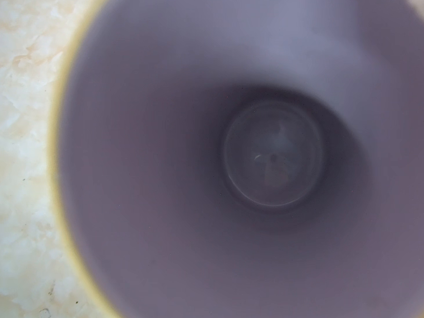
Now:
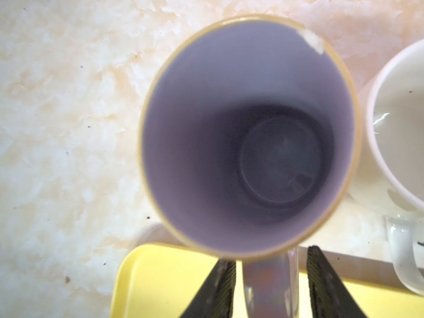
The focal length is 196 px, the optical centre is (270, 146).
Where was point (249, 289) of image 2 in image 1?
moved
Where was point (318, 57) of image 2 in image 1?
moved
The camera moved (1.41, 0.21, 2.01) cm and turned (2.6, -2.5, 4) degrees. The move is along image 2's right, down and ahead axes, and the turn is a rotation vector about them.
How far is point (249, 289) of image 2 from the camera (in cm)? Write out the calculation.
In image 1: it moved, so can't triangulate
Estimated depth ≈ 7.7 cm
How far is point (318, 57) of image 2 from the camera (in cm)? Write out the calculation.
In image 1: it moved, so can't triangulate
Estimated depth ≈ 7.4 cm
